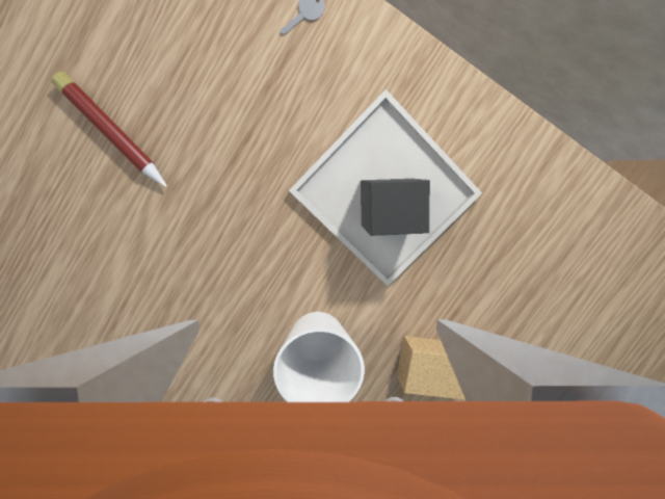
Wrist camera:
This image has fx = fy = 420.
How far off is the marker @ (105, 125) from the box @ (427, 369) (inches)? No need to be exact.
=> The distance is about 17 in.
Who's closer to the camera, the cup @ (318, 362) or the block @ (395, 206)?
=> It looks like the block is nearer.
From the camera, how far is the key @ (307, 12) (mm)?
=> 438 mm.
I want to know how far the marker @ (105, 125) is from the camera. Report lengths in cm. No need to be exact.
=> Roughly 43 cm from the viewpoint.
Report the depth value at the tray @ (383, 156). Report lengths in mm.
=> That's 470 mm.
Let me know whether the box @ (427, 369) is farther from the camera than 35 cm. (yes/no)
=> yes
